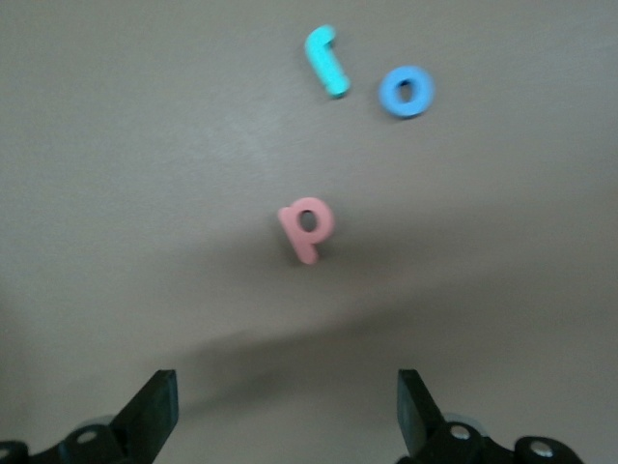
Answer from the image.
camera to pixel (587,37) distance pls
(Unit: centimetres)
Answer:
19.7 centimetres
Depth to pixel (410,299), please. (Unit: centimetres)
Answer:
20.8 centimetres
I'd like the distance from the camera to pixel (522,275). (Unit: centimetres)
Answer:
20.9 centimetres
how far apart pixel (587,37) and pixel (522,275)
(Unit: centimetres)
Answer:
13.0 centimetres
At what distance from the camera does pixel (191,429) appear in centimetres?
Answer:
21.1 centimetres
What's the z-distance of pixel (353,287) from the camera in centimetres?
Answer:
20.6 centimetres
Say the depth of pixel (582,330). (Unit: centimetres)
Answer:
21.4 centimetres
